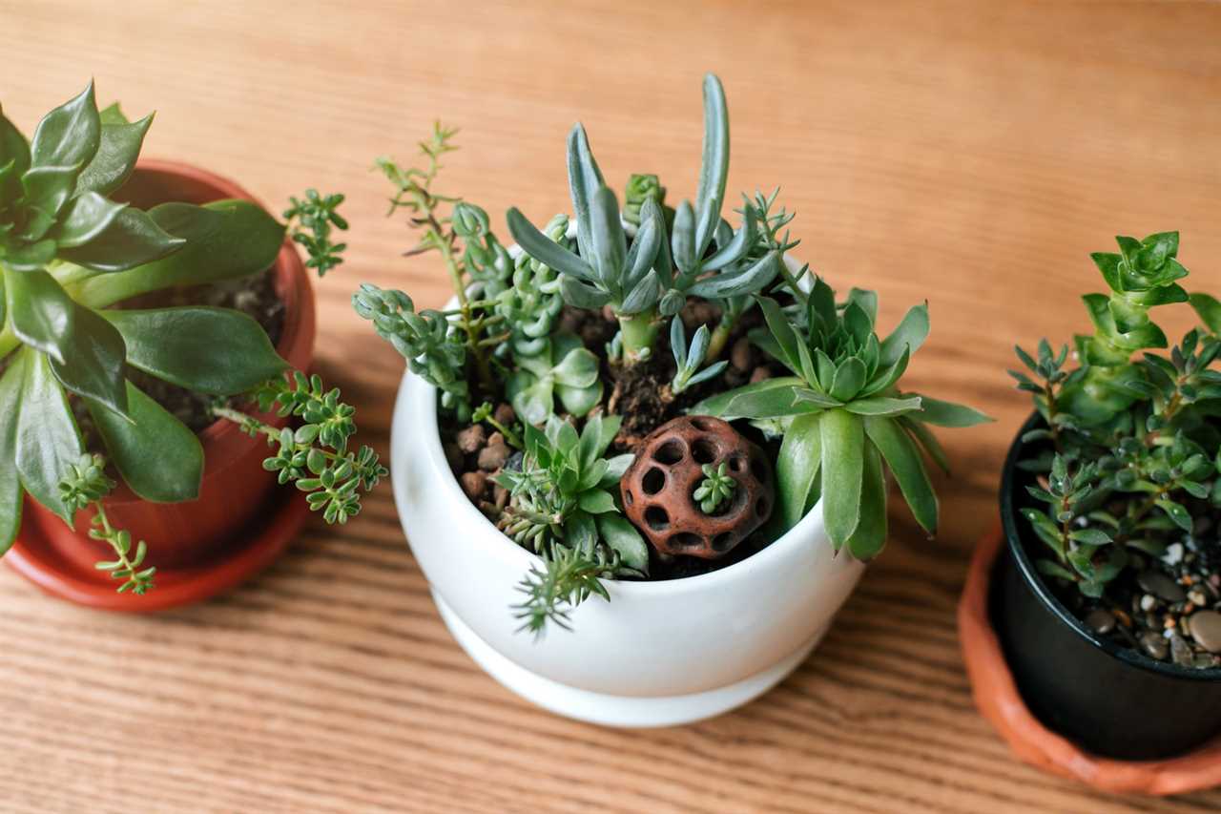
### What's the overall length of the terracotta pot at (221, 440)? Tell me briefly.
12.4 centimetres or so.

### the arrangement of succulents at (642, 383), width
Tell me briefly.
17.4 centimetres or so.

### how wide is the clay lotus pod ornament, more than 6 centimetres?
No.

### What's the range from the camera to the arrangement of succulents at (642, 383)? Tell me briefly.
About 57.6 centimetres from the camera.

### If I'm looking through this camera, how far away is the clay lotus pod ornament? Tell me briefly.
53.0 centimetres or so.

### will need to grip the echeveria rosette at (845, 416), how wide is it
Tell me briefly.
About 8.3 centimetres.

